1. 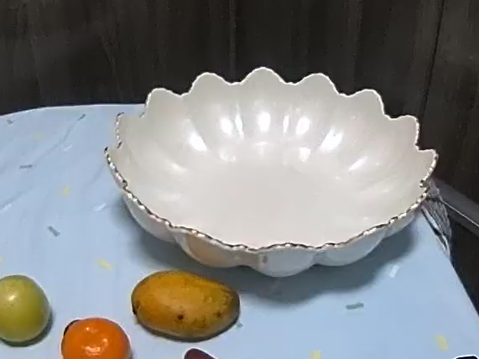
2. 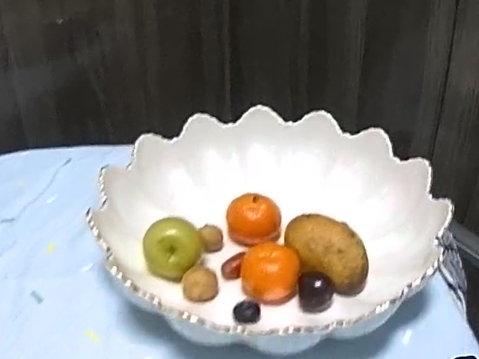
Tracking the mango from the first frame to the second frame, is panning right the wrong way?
No
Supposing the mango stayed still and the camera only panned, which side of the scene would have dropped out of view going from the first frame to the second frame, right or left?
Right
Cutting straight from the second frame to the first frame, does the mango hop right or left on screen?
Left
